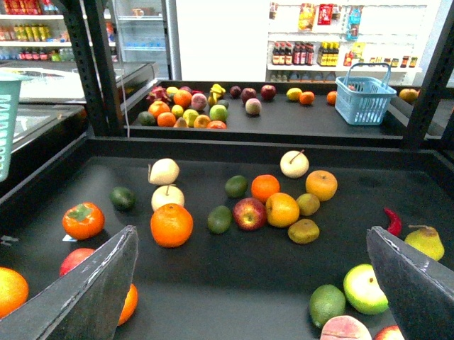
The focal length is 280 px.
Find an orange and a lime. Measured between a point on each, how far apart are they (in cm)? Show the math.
Orange: at (172, 222), depth ≈ 62.6 cm
Lime: at (220, 217), depth ≈ 69.1 cm
Difference in the image plane ≈ 10.4 cm
Depth difference = 69.1 - 62.6 = 6.5 cm
Distance = sqrt(difference in the image plane^2 + depth difference^2) = sqrt(10.4^2 + 6.5^2) = 12.3 cm
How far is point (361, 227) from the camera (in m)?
0.731
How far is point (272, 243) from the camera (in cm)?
67.5
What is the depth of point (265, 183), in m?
0.795
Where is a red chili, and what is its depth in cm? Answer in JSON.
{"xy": [394, 228], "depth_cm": 70.1}
